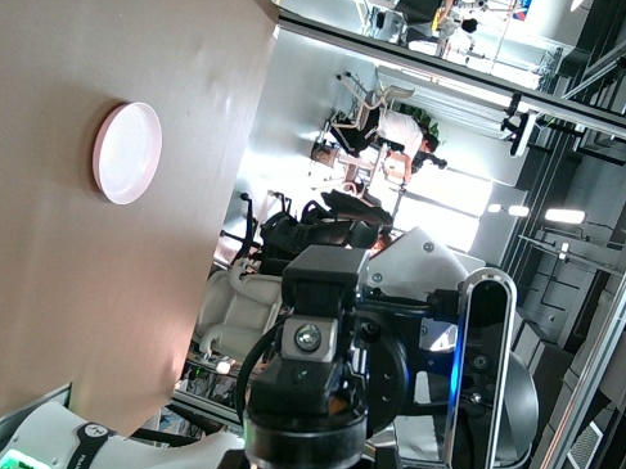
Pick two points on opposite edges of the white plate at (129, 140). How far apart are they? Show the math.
Actual size ~ 17.5 cm
Opposite edges: (119, 203), (134, 103)
Size in pixels = sqrt((134 - 119)**2 + (203 - 103)**2) = 101 px
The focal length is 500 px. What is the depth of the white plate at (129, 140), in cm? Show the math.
Depth = focal length * actual size / size in pixels = 500 * 17.5 / 101 = 86.6 cm
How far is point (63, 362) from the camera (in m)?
0.92
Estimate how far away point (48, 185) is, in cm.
72.7
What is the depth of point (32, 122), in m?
0.66
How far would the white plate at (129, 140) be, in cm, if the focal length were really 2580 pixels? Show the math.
Depth = focal length * actual size / size in pixels = 2580 * 17.5 / 101 = 447.0 cm
